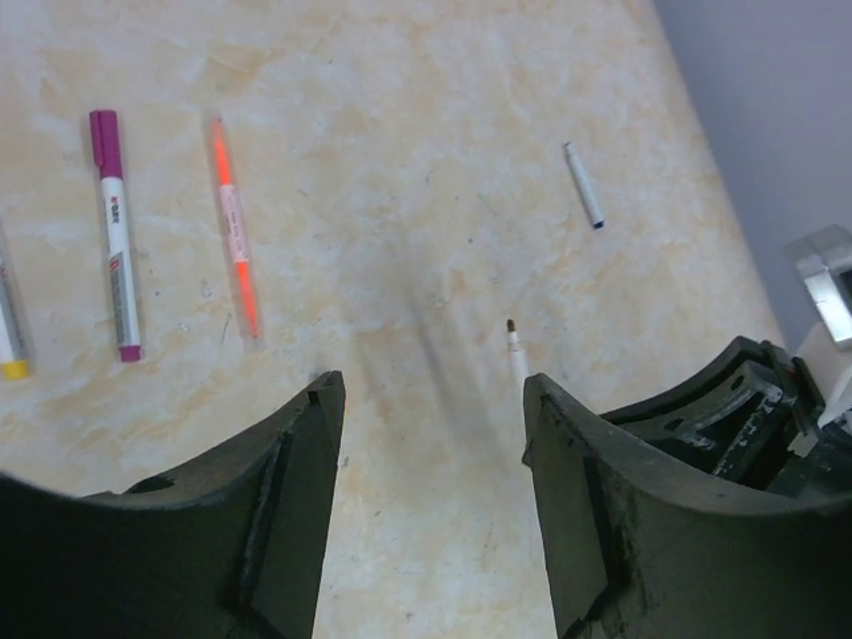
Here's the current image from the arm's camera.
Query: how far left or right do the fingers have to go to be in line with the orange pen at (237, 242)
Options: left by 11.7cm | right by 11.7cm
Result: left by 11.7cm
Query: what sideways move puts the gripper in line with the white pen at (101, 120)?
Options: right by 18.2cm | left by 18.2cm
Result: left by 18.2cm
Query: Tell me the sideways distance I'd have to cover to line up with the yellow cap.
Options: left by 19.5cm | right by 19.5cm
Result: left by 19.5cm
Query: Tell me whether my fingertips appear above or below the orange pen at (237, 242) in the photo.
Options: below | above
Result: below
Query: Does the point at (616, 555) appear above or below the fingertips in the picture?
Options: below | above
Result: below
